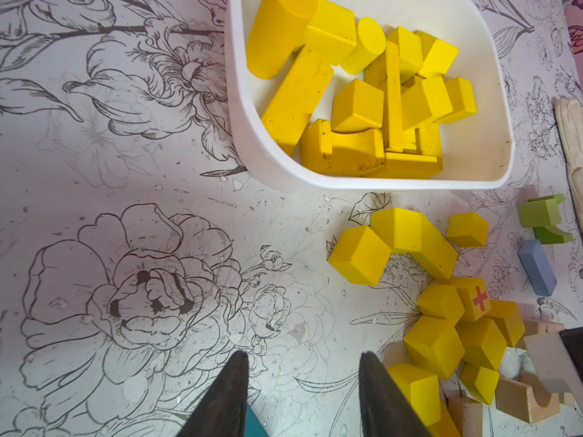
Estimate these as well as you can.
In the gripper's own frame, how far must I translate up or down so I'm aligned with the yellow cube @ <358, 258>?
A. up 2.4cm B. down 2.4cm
B
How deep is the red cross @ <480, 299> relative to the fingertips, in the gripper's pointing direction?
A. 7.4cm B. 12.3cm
B
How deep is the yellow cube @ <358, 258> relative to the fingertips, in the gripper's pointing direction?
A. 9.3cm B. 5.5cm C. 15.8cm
A
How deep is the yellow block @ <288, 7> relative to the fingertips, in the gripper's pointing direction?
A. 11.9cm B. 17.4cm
A
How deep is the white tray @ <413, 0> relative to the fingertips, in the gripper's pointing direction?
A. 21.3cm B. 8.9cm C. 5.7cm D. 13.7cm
A
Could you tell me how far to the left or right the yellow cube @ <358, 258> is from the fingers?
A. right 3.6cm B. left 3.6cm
A
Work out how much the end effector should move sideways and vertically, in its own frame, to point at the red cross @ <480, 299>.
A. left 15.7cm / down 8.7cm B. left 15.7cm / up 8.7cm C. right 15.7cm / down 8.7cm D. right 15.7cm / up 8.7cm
C
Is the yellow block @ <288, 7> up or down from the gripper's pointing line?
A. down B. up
B
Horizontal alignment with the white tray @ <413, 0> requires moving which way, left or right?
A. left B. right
B
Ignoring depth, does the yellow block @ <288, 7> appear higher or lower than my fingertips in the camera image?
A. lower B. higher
B
